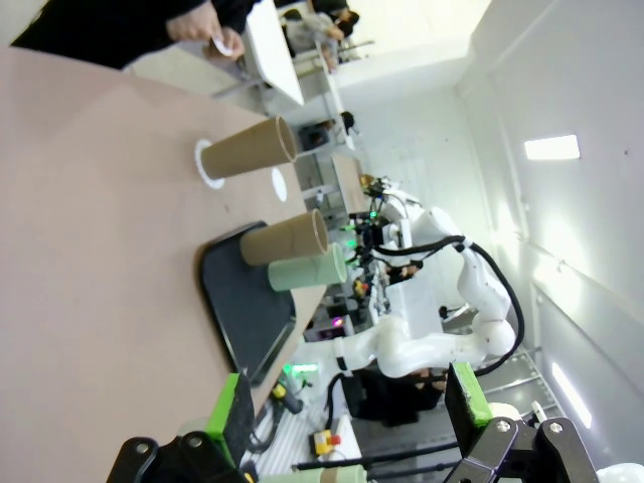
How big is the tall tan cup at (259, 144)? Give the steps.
Real span ≈ 17.3 cm
Edge pixels: (201, 158), (294, 137)
Span in pixels = sqrt((294 - 201)^2 + (158 - 137)^2) = 95 px
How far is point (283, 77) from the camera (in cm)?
145.3
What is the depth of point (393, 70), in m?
3.58
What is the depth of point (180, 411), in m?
0.42
